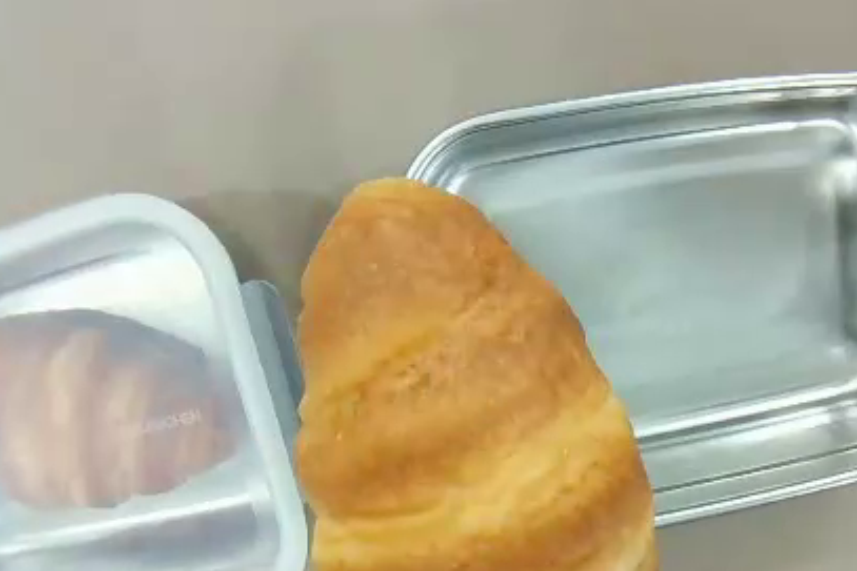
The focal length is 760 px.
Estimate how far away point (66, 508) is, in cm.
24.3
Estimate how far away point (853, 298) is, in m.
0.264
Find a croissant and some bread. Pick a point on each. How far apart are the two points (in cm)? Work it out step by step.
Croissant: at (83, 407), depth ≈ 23.5 cm
Bread: at (474, 479), depth ≈ 9.4 cm
Gap in the image plane ≈ 13.4 cm
Depth gap = 23.5 - 9.4 = 14.1 cm
Distance = sqrt(gap in the image plane^2 + depth gap^2) = sqrt(13.4^2 + 14.1^2) = 19.5 cm
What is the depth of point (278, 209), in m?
0.253
